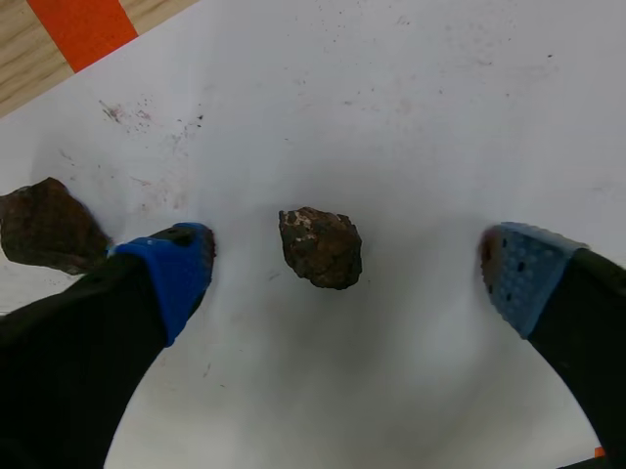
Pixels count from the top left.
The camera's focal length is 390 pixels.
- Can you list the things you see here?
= I can see rough brown lumps, a white sheet, two dark gripper fingers with blue tips, and a bit of wood grain with an orange strip.
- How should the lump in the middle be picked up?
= Gently, by its sides, since it may crumble.
- How far is the small rusty-brown mineral near (322, 246) from me, looking through this camera in cm? Digits only.
= 9.8
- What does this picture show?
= It shows a gripper with blue-tipped fingers open over a white sheet scattered with rough brown lumps and dark crumbs.
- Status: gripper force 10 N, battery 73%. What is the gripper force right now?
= The gripper force is 10 N.
